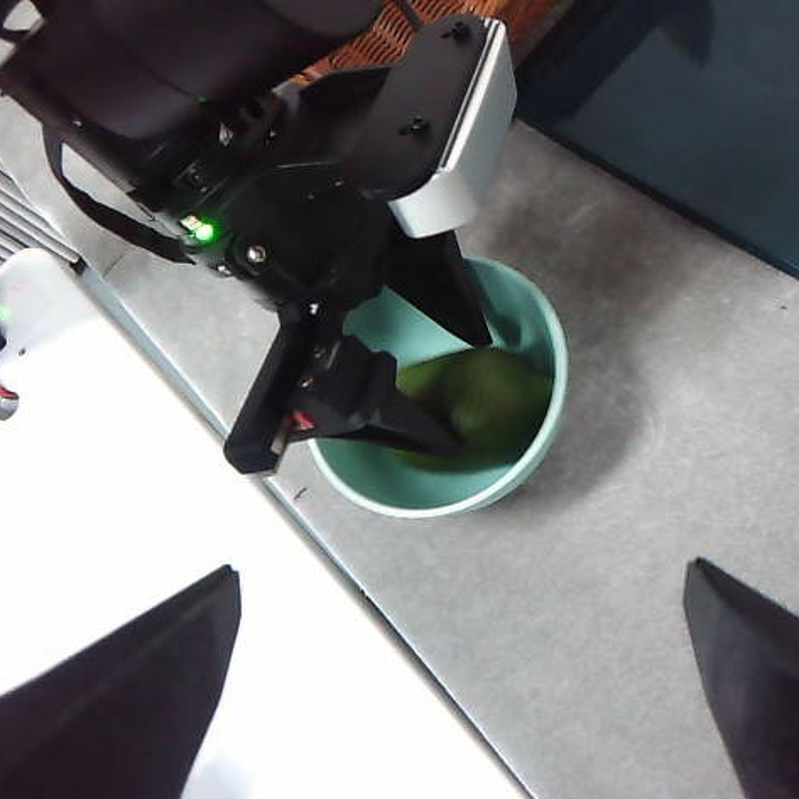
which closer to fingertip, the woven wicker basket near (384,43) or the teal ceramic bowl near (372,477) the teal ceramic bowl
